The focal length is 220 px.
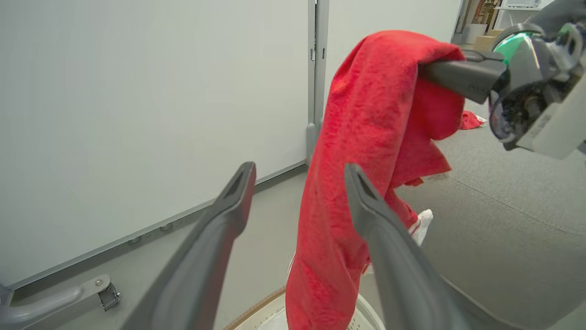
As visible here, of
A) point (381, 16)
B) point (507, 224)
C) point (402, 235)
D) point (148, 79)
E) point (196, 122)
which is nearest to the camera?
point (402, 235)

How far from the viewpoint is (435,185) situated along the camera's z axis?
0.469m

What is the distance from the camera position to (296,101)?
32.35 inches

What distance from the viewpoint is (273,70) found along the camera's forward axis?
28.09 inches

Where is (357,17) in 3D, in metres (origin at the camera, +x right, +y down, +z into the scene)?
(0.228, -0.575, 0.808)

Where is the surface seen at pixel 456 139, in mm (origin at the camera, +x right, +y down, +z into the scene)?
(379, -78, 517)

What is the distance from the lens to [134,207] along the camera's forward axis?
0.645 meters

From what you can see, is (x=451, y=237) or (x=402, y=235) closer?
(x=402, y=235)

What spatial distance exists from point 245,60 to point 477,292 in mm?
813

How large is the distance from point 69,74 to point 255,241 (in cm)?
63.9

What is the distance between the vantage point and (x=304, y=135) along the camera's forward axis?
0.920 meters

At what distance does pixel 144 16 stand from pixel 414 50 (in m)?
0.579

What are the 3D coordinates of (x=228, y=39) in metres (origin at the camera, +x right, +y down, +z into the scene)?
(-0.183, -0.362, 0.594)

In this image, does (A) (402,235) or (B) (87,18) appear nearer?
(A) (402,235)

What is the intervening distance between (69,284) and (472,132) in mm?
1196

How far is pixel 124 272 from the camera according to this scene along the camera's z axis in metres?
0.650

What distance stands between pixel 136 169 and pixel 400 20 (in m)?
1.156

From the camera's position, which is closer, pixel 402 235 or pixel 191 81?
pixel 402 235

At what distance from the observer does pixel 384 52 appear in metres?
0.157

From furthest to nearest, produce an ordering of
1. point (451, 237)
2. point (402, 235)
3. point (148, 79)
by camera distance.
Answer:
point (148, 79) → point (451, 237) → point (402, 235)

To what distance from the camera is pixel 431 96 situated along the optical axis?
0.164 metres

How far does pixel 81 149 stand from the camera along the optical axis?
50.9 cm

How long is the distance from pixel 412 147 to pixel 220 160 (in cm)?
66.7
